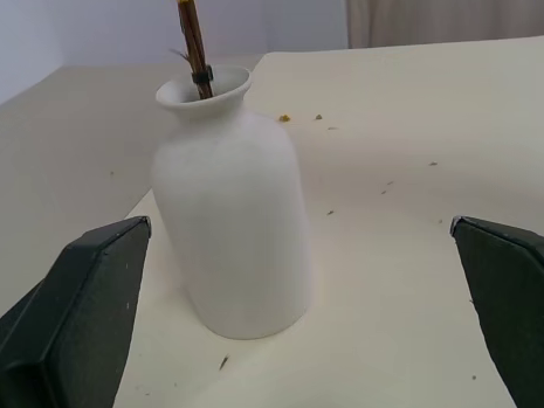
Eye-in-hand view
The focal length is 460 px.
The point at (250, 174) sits 8.5 in from the camera.
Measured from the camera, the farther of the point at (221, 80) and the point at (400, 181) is the point at (400, 181).
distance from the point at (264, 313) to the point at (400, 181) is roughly 6.8 in
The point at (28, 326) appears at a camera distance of 2.4 in.
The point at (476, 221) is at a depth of 3.8 in.
